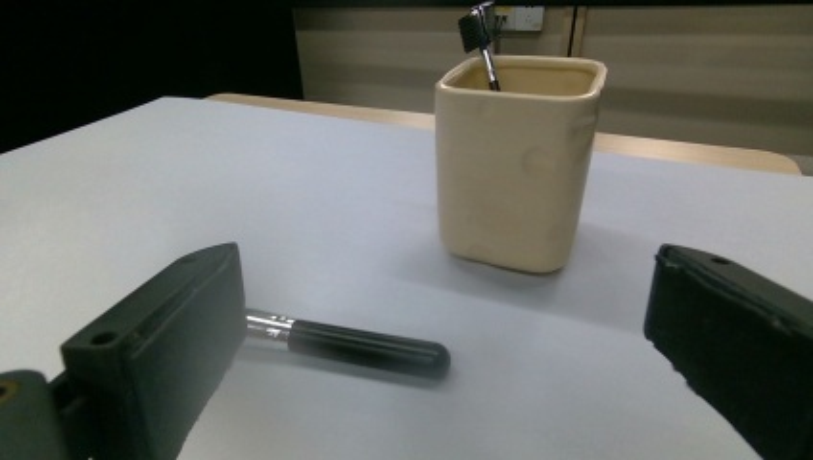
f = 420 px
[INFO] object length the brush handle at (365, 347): 8 cm
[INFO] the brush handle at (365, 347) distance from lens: 20 cm
